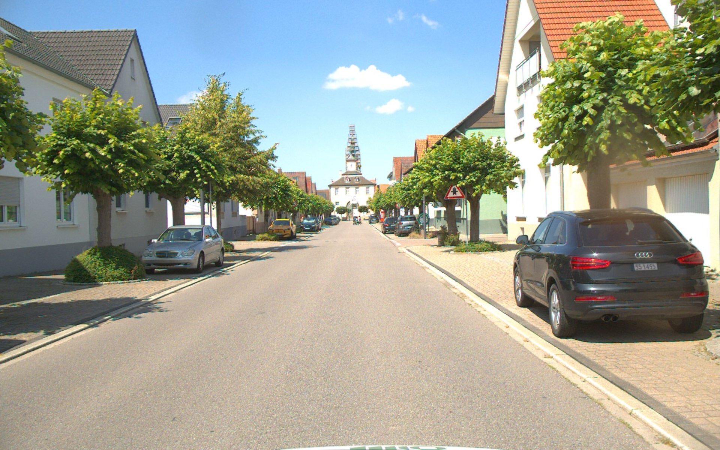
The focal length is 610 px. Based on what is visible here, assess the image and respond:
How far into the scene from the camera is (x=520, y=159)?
95.5 feet

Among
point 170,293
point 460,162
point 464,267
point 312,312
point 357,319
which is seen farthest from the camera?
point 460,162

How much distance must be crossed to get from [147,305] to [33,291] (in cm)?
395

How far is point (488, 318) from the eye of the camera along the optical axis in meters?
9.74

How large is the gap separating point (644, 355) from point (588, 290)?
95 centimetres

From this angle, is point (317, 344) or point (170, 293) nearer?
point (317, 344)

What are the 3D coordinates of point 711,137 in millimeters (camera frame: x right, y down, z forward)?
(8056, -1853, 14121)

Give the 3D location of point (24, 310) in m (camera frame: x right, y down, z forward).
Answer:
(-6.47, 1.61, 11.48)

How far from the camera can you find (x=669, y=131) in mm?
11420

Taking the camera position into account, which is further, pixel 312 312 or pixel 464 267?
pixel 464 267

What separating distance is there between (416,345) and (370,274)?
30.8 feet

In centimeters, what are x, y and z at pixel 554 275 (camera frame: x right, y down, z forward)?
(253, 70, 814)

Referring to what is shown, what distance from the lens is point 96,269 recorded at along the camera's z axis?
51.6 feet

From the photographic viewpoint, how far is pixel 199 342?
7916 millimetres

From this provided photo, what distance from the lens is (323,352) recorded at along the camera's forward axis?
711 centimetres

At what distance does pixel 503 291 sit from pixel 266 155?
1980cm

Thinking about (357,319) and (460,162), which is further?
(460,162)

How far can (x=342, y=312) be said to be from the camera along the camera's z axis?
1014cm

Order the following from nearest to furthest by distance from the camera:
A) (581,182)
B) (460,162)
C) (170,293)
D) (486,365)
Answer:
(486,365), (170,293), (581,182), (460,162)

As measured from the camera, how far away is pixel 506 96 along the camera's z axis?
103 feet

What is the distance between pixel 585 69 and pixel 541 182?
52.4ft

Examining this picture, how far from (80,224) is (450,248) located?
623 inches

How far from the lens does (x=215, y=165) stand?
2335cm
